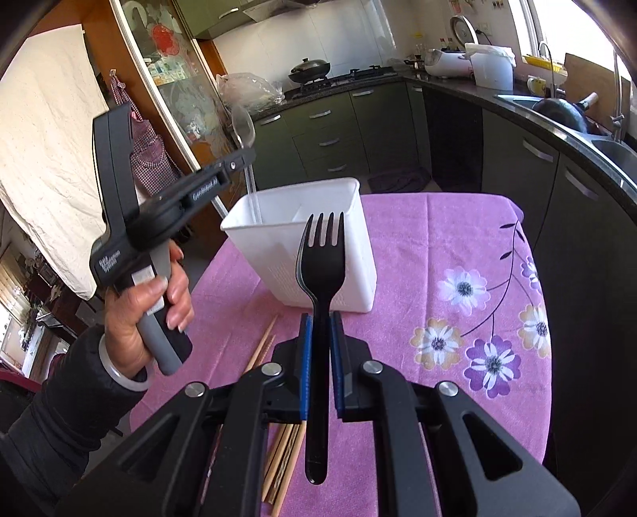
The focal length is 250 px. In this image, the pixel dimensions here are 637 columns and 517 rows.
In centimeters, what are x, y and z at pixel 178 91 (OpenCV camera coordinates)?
(-80.0, -99.2, 98.7)

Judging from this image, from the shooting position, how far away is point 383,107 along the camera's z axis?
138.0 centimetres

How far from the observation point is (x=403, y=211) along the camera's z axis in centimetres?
40.9

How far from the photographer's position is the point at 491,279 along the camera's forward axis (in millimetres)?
264

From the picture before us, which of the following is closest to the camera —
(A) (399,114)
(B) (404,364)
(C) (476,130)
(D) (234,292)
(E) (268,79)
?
(B) (404,364)

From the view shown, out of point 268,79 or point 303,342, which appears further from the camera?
point 268,79

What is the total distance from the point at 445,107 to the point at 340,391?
1.283 meters

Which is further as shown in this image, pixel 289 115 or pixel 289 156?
pixel 289 156

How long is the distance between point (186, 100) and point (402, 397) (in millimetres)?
1647

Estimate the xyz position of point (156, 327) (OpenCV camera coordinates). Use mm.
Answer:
(-130, 53, 164)

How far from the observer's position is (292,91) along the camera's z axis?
1.608m

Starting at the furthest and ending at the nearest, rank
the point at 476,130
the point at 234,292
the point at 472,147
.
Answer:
the point at 472,147 > the point at 476,130 > the point at 234,292

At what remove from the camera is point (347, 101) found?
135.9 cm

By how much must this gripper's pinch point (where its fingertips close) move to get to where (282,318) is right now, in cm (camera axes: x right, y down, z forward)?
(-5.0, 4.2, 20.9)

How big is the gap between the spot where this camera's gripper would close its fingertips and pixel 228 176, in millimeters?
124

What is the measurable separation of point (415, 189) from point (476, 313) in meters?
1.539

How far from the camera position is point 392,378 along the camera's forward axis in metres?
0.071

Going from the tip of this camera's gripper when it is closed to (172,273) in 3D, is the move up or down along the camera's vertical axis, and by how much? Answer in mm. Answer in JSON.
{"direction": "up", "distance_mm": 28}

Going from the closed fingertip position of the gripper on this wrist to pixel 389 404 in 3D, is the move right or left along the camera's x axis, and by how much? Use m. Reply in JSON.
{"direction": "right", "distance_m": 0.020}

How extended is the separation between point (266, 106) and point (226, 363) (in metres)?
1.648

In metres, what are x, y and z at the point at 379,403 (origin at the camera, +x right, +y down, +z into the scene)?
(0.019, 0.042, 0.064)

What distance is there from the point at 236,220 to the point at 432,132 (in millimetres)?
1415

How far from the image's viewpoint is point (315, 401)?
0.086 metres

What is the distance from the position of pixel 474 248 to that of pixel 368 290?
185mm

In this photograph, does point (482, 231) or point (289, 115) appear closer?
point (482, 231)

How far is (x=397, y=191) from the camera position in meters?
1.632

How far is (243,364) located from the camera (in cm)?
30.4
